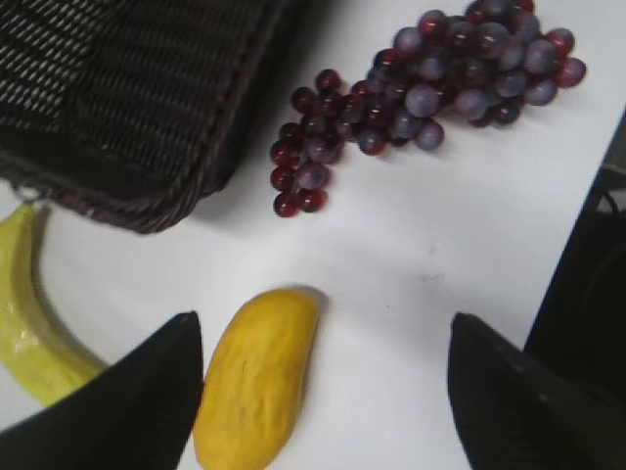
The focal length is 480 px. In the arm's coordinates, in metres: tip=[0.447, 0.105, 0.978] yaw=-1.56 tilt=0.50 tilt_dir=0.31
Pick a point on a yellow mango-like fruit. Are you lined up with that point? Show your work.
Yellow mango-like fruit: pixel (256, 376)
Spot straight below the gripper: (368, 303)
Error right in the picture ≈ -0.065 m
Error up in the picture ≈ -0.041 m
Picture right, in the arm's axes = (cos(yaw), sin(yaw)) = (cos(-1.56), sin(-1.56)) = (0.011, -1.000)
Picture up, in the arm's axes = (-sin(yaw), cos(yaw)) = (1.000, 0.011)
Move = error right × picture right + error up × picture up = -0.065 × (0.011, -1.000) + (-0.041) × (1.000, 0.011) = (-0.042, 0.065) m
New position = tip + move = (0.447, 0.105) + (-0.042, 0.065) = (0.405, 0.170) m
Length of the move = √((-0.042)² + 0.065²) = 0.077 m
Lined up (within 0.02 m)? 0.077 ≥ 0.02, so no
